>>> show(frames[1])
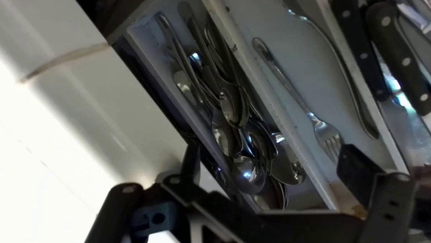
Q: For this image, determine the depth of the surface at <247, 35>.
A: 25.0 cm.
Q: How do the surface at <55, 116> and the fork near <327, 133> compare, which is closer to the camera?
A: The surface at <55, 116>.
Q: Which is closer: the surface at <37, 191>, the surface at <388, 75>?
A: The surface at <37, 191>.
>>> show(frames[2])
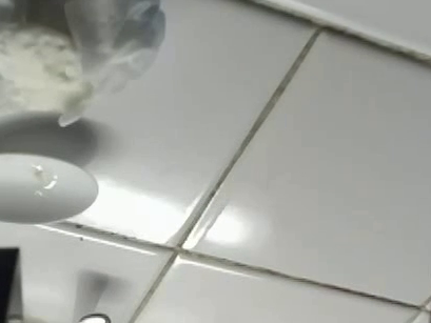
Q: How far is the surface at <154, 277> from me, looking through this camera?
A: 30.3 cm.
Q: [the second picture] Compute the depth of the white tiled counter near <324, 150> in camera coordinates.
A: 26.8 cm.
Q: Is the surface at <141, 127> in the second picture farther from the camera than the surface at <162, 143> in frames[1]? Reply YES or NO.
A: YES.
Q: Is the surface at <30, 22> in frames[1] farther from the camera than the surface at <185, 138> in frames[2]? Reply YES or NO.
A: NO.
